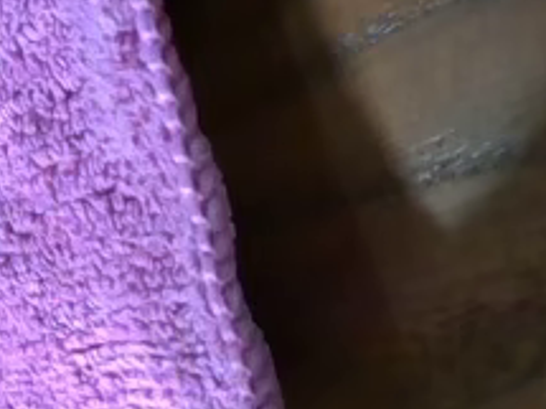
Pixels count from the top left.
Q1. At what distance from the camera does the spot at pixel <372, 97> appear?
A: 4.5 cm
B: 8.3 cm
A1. B

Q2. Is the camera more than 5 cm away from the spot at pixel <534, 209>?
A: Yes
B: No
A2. A

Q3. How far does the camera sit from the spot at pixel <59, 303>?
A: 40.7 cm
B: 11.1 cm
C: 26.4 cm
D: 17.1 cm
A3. B

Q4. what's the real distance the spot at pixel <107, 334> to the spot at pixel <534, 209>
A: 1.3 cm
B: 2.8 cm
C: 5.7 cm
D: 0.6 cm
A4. C

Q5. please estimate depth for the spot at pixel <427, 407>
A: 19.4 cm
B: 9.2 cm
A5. B

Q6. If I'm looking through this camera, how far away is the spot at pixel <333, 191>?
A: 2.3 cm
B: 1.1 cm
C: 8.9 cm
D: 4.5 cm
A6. C

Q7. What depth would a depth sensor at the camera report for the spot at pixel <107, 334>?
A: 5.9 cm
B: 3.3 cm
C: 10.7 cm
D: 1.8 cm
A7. C

